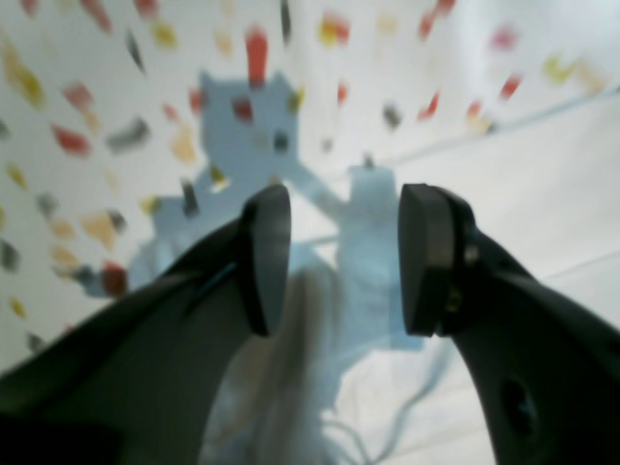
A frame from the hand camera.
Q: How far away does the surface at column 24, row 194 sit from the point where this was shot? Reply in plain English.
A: From the viewpoint of this photo, the surface at column 24, row 194 is 17.1 centimetres away.
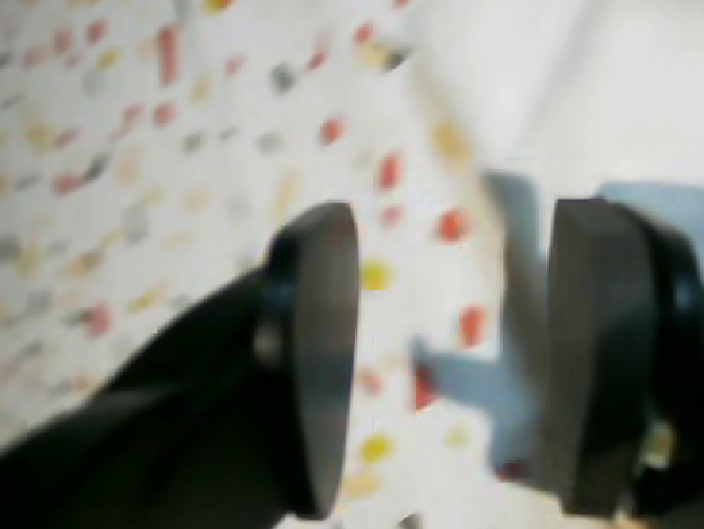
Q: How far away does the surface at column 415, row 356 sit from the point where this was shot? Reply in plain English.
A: From the viewpoint of this photo, the surface at column 415, row 356 is 19.5 centimetres away.
